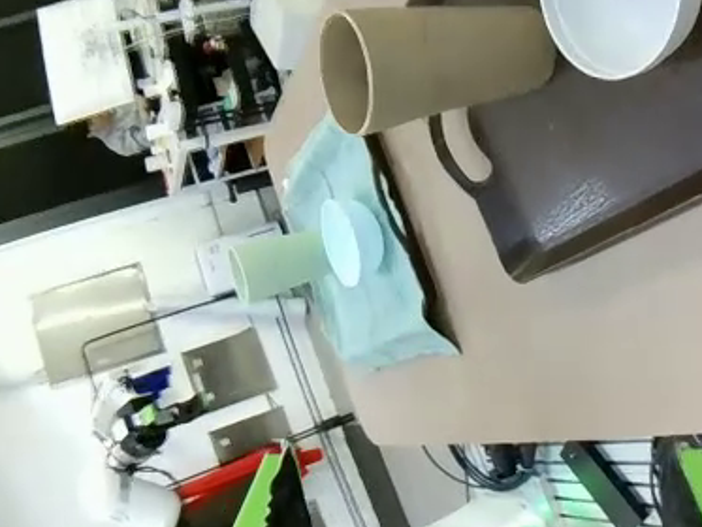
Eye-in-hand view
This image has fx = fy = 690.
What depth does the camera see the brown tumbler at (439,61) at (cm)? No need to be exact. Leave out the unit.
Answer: 42
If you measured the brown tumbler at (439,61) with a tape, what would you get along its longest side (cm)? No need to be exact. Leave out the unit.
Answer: 17
